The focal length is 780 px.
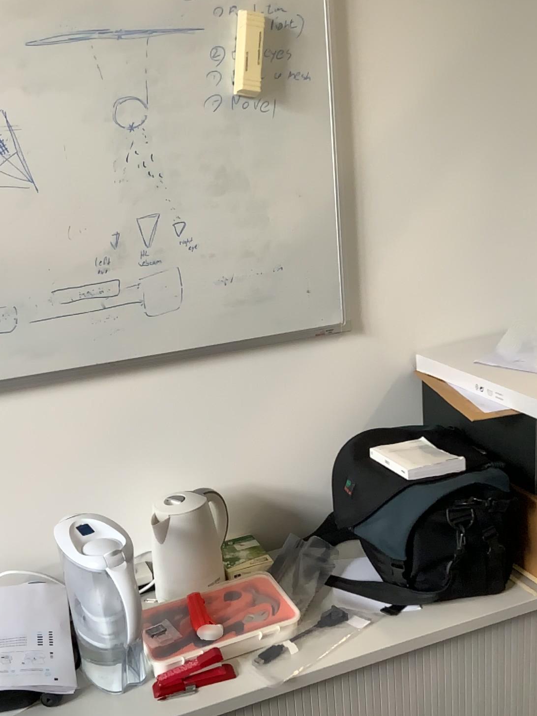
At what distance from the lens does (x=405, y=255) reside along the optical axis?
171 cm

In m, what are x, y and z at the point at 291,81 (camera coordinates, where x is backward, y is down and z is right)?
(-1.52, -0.53, 0.04)

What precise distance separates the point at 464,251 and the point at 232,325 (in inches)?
22.7

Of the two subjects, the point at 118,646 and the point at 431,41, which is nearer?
the point at 118,646

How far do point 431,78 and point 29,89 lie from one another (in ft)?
2.66

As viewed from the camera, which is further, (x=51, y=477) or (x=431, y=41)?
(x=431, y=41)

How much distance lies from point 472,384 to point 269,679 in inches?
27.2

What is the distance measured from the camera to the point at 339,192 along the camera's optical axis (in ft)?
5.31

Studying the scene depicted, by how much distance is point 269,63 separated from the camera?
1496 mm

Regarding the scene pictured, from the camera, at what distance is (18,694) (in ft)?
4.19

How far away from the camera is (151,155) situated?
1.45m

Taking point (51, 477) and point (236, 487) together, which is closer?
point (51, 477)

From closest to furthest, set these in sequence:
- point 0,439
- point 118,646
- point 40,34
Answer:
point 118,646 → point 40,34 → point 0,439

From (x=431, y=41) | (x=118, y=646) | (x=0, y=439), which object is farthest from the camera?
(x=431, y=41)

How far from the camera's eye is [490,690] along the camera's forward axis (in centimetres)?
149

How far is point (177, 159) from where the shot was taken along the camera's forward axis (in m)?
1.47

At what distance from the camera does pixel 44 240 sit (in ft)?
4.62

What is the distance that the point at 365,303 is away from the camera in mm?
1691

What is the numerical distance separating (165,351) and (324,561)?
1.80 ft

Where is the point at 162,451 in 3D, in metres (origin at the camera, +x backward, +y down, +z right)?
(-1.60, 0.19, -0.22)

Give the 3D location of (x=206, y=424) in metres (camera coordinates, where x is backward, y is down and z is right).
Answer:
(-1.62, 0.14, -0.13)

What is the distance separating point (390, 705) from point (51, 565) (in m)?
0.70

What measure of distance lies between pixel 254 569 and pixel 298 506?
227 millimetres
